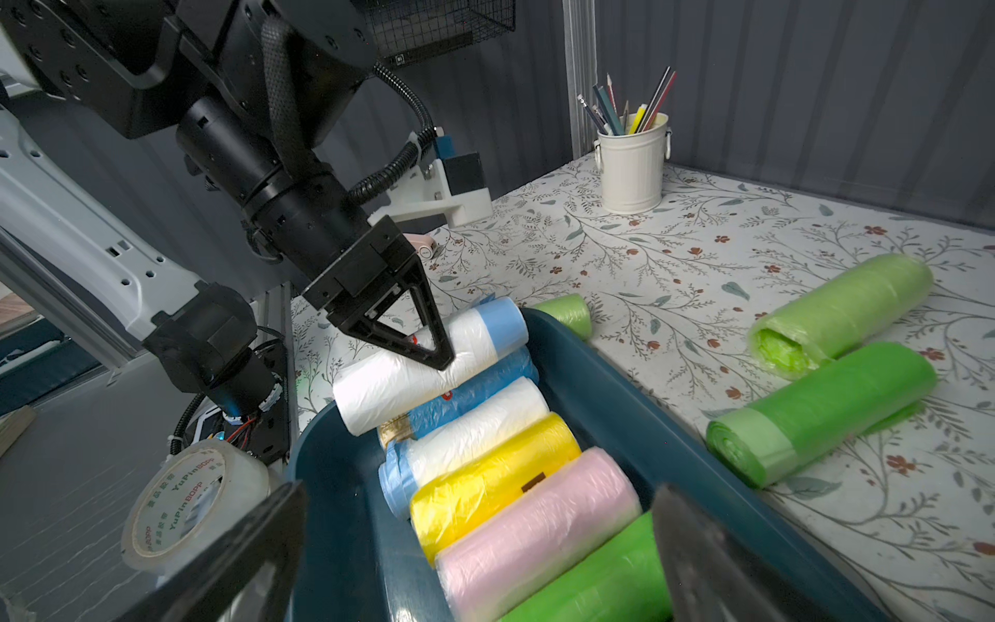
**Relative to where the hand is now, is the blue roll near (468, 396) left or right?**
left

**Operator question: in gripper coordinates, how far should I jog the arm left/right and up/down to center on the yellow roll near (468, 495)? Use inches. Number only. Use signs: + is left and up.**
(+0.4, -5.1)

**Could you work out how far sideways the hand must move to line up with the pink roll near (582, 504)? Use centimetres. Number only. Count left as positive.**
-6.1

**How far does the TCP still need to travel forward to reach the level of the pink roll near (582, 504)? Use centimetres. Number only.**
8.0

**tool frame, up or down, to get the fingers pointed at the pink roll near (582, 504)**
down

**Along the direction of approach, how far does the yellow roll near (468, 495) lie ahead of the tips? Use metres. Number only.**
0.098

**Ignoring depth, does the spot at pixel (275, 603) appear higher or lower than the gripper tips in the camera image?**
lower

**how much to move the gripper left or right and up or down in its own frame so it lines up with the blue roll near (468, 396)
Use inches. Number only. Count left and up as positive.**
(+0.6, -4.6)

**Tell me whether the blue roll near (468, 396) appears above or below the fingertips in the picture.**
above

